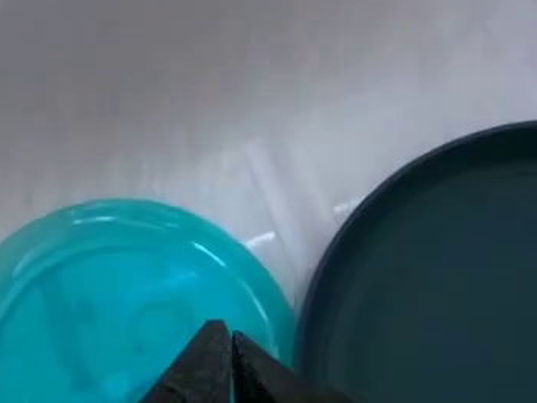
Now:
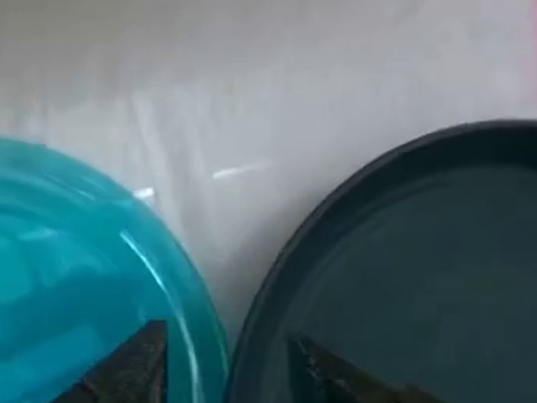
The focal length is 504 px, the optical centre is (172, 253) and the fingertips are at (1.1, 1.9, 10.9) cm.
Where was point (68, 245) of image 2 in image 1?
[174, 273]
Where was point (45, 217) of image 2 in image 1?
[160, 252]
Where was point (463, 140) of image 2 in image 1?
[469, 147]
